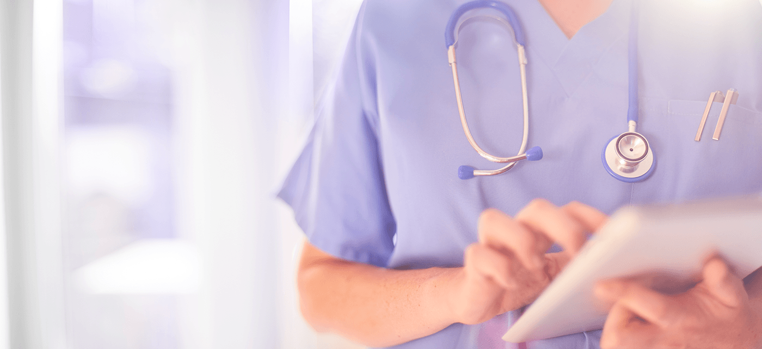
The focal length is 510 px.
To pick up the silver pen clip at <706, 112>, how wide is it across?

0.4 cm.

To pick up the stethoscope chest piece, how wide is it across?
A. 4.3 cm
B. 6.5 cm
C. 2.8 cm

A. 4.3 cm

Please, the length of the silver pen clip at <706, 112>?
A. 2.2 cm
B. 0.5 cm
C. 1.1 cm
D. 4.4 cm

D. 4.4 cm

